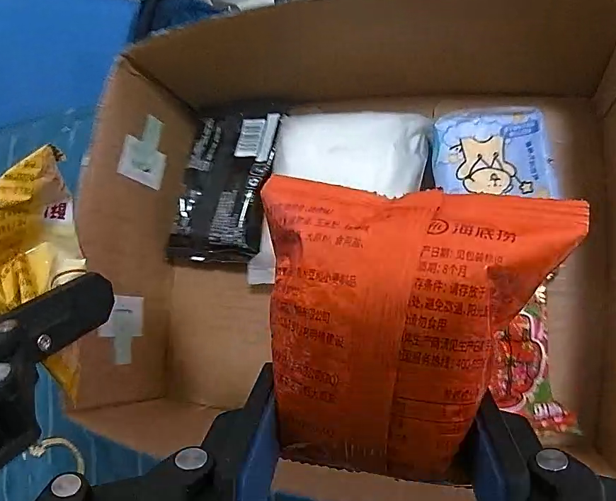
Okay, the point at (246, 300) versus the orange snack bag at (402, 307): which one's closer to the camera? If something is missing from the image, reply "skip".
Going with the orange snack bag at (402, 307).
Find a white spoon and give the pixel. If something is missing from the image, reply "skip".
skip
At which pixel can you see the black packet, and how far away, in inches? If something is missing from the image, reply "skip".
(225, 186), 12.3 inches
